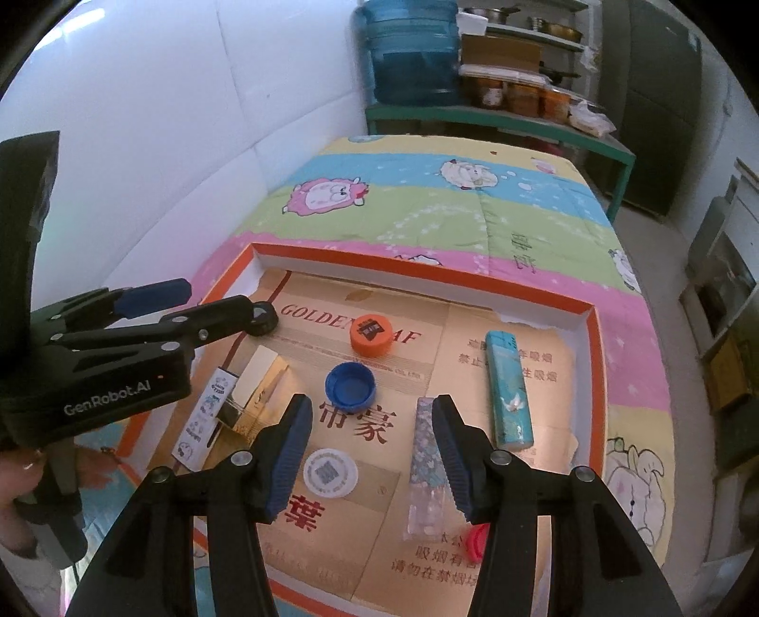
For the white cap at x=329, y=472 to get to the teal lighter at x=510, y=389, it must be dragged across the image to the right.
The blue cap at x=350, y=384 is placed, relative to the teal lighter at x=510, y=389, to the left in this shot.
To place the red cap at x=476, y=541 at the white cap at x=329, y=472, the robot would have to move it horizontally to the left in the image.
